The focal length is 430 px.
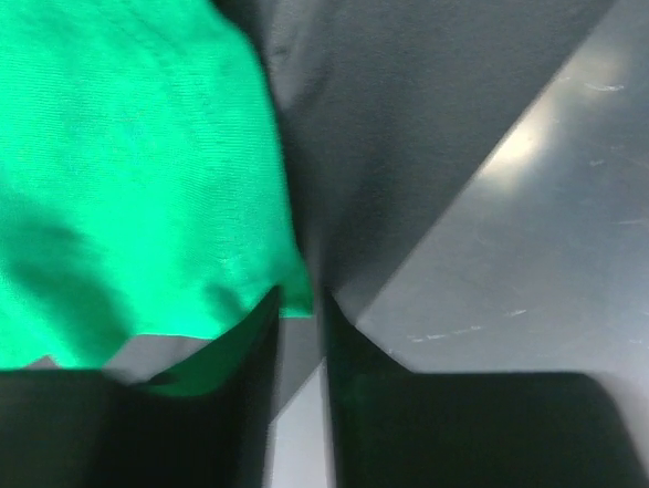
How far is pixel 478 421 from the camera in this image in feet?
0.102

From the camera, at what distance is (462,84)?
110 mm

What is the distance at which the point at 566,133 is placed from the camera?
0.119 metres

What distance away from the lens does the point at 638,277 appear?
15.7cm

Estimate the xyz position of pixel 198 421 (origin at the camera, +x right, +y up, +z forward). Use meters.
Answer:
(-0.014, -0.019, 0.046)

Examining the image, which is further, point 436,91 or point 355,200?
point 355,200

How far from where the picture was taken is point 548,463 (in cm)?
2.9

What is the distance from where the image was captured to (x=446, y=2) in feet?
0.319

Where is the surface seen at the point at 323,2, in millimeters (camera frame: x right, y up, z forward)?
(0, 54, 96)

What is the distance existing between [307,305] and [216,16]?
9.6 centimetres

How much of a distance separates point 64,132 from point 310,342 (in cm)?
11.2

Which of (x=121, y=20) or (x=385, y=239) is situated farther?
(x=385, y=239)

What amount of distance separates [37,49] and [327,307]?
3.78 inches

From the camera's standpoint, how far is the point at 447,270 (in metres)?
0.152

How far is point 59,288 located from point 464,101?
133 millimetres

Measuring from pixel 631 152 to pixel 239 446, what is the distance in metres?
0.130

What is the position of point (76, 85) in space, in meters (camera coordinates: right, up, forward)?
(-0.060, 0.038, 0.102)

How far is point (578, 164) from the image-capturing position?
0.126m

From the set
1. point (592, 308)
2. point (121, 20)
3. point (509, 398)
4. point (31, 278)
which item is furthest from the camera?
point (592, 308)

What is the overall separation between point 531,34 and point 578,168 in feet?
0.147

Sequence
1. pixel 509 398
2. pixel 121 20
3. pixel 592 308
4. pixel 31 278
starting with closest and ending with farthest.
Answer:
pixel 509 398 → pixel 121 20 → pixel 31 278 → pixel 592 308

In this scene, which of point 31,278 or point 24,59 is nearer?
point 24,59

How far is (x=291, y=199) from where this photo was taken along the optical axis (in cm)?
13.1
